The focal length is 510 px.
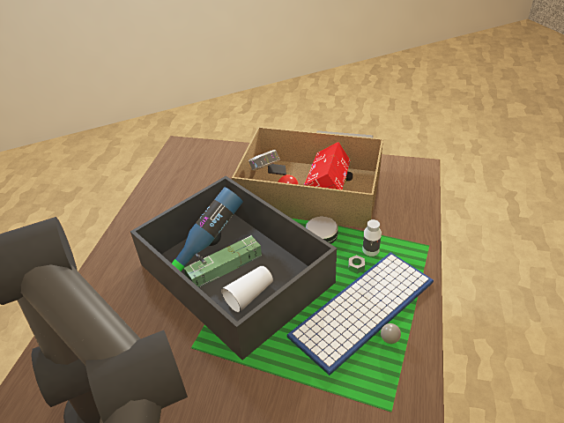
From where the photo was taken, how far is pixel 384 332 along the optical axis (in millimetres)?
1090

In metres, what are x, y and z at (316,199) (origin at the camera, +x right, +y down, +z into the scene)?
(0.093, -0.032, 1.358)

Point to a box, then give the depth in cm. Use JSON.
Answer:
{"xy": [329, 168], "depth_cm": 136.8}

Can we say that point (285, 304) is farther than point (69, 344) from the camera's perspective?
Yes

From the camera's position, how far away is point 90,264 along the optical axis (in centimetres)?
132.7

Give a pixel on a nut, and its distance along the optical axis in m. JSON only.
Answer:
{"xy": [358, 261], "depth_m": 1.281}

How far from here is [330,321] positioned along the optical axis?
44.89 inches

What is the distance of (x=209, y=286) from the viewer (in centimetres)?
124.8

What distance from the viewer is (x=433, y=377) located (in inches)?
41.15

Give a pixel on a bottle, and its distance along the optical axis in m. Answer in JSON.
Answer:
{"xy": [208, 226], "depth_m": 1.237}

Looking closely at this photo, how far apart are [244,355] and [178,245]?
15.68 inches

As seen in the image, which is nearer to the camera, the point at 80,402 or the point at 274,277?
the point at 80,402

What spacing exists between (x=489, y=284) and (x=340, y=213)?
131.1 cm

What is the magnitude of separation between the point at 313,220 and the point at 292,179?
16.1 centimetres

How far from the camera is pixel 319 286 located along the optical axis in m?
1.192

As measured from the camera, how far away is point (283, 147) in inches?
62.63

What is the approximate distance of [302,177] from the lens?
1.558 m

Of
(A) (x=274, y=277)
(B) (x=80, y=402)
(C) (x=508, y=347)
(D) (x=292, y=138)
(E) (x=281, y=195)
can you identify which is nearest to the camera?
(B) (x=80, y=402)

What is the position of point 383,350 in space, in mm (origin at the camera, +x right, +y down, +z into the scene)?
(219, 298, 1097)

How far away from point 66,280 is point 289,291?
0.483m
